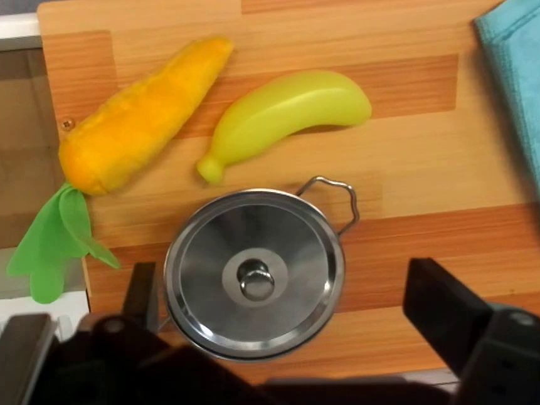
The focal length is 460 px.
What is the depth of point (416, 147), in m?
0.268
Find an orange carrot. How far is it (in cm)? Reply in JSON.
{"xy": [143, 119], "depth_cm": 22.7}
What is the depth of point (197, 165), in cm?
25.5
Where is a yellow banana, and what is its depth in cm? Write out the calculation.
Pixel: (288, 116)
Endpoints: (208, 146), (357, 85)
Size in pixels = √((357 − 208)² + (146 − 85)²) = 161 px
True size ≈ 8.3 cm
Distance from the camera = focal length × true size / size in pixels = 460 × 8.3 / 161 = 23.7 cm
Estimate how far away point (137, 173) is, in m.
0.265
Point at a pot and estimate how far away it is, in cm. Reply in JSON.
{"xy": [352, 204], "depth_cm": 27.0}
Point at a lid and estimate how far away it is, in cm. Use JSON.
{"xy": [212, 251], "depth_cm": 25.8}
